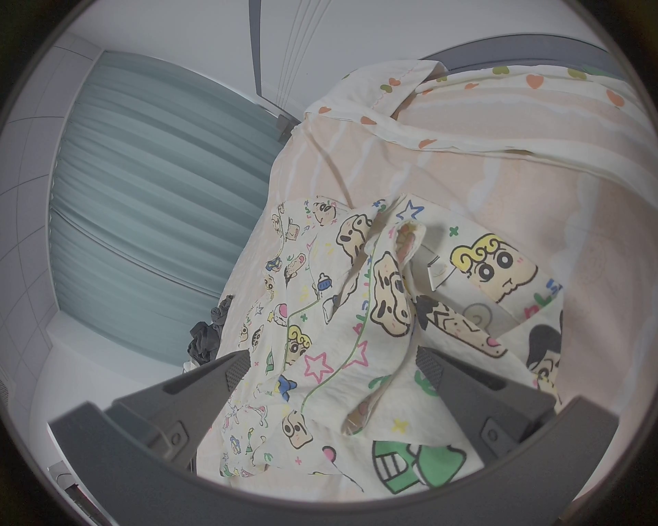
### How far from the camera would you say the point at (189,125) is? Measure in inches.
approximately 36.7 in

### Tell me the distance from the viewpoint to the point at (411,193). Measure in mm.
approximately 145 mm

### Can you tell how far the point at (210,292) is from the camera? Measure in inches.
approximately 62.8 in

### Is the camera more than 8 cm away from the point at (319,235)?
yes

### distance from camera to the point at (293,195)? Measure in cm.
approximately 29.9 cm

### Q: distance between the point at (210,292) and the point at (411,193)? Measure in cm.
approximately 196.8 cm

